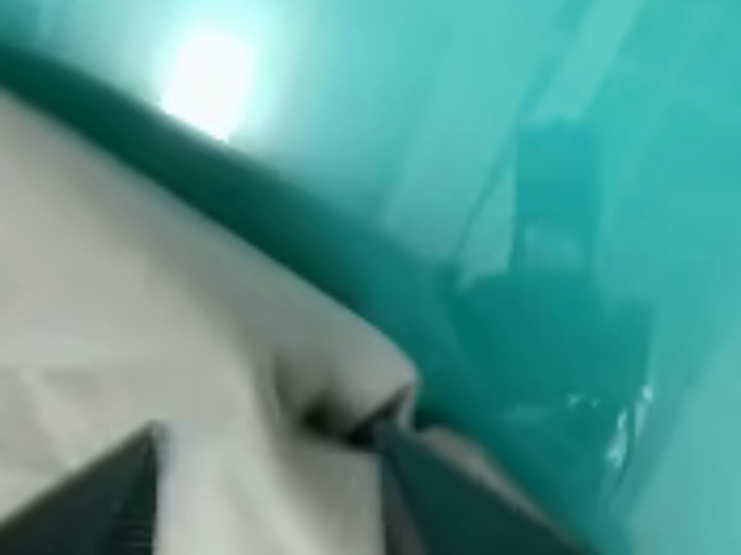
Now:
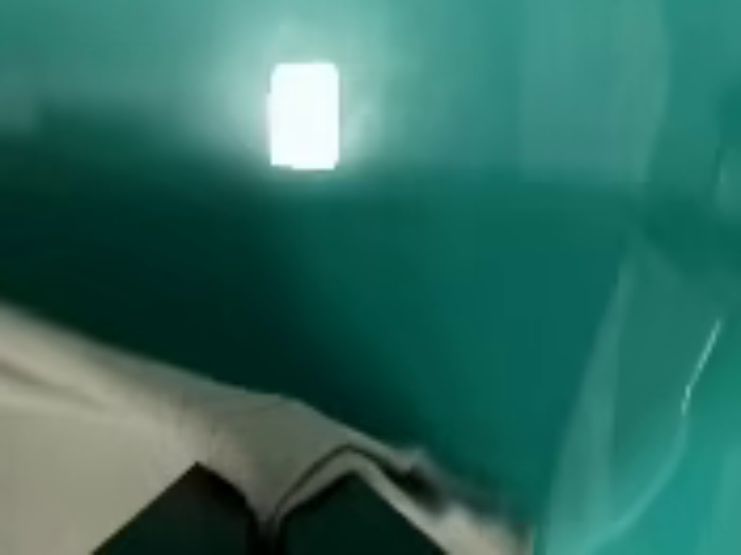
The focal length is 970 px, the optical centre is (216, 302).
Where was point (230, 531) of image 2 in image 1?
on the gripper
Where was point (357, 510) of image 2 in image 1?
on the gripper
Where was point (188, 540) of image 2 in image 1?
on the gripper
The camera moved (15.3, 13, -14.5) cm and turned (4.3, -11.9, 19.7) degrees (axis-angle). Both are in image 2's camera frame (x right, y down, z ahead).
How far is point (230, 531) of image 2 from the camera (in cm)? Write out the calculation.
Same point in image 1: it moves with the camera, so can't triangulate
Depth ≈ 12.5 cm
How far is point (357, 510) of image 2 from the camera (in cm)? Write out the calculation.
Same point in image 1: it moves with the camera, so can't triangulate
Depth ≈ 13.1 cm
